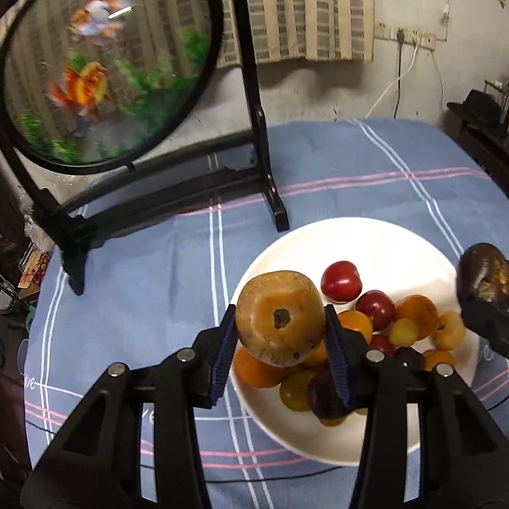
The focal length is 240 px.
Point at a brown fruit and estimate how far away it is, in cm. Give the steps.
Pixel: (280, 315)
Edges: (235, 318), (325, 318)
Span in the image = 325 - 235 = 90 px
True span ≈ 4.2 cm
Distance from the camera = focal length · true span / span in the image = 240 · 4.2 / 90 = 11.2 cm
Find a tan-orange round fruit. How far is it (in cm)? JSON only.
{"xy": [260, 375], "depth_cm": 17.1}
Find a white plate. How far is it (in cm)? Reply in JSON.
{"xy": [396, 262], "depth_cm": 25.4}
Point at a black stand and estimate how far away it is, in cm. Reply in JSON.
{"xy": [76, 235], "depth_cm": 28.9}
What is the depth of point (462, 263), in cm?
10.0
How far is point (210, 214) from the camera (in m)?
0.343
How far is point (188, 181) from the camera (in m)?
0.302
